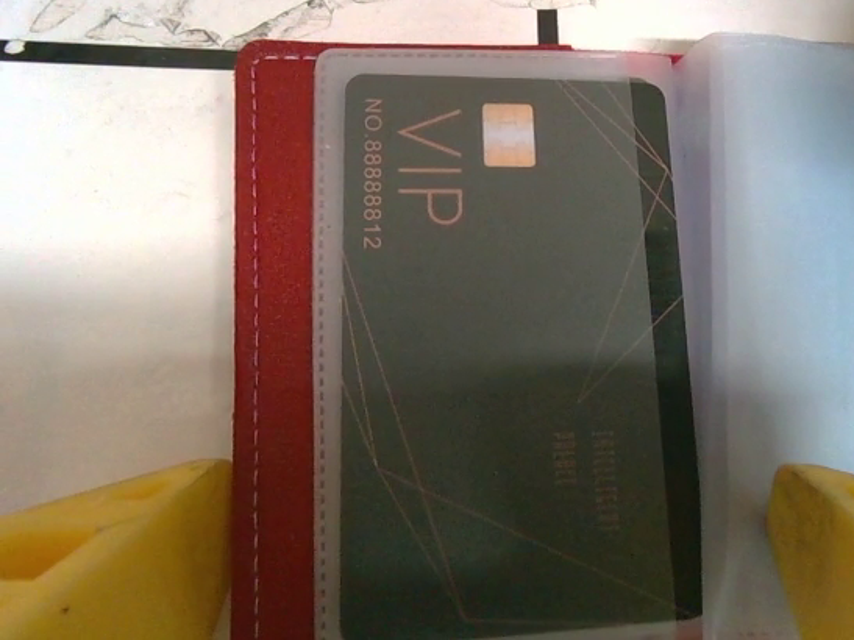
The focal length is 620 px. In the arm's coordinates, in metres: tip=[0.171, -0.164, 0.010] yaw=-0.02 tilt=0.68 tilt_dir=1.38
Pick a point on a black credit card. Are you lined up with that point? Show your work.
Black credit card: at (500, 361)
Where the gripper would land if it went straight down: (505, 493)
Offset right in the image ≈ -0.001 m
Offset up in the image ≈ 0.020 m
Image right, in the arm's axes = (cos(yaw), sin(yaw)) = (cos(-0.02), sin(-0.02)) = (1.000, -0.020)
Image up, in the arm's axes = (-sin(yaw), cos(yaw)) = (0.020, 1.000)
Move = offset right × image right + offset up × image up = -0.001 × (1.000, -0.020) + 0.020 × (0.020, 1.000) = (-0.001, 0.020) m
New position = tip + move = (0.171, -0.164) + (-0.001, 0.020) = (0.170, -0.144) m
Distance to move = √((-0.001)² + 0.020²) = 0.02002 m
Lined up (within 0.02 m)? 0.02002 ≥ 0.02, so no
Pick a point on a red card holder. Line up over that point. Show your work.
Red card holder: at (278, 361)
Where the gripper would land if it went straight down: (505, 493)
Offset right in the image ≈ -0.034 m
Offset up in the image ≈ 0.019 m
Image right, in the arm's axes = (cos(yaw), sin(yaw)) = (cos(-0.02), sin(-0.02)) = (1.000, -0.020)
Image up, in the arm's axes = (-sin(yaw), cos(yaw)) = (0.020, 1.000)
Move = offset right × image right + offset up × image up = -0.034 × (1.000, -0.020) + 0.019 × (0.020, 1.000) = (-0.034, 0.020) m
New position = tip + move = (0.171, -0.164) + (-0.034, 0.020) = (0.137, -0.144) m
Distance to move = √((-0.034)² + 0.020²) = 0.039 m
Lined up already (within 0.02 m)? 0.039 ≥ 0.02, so no
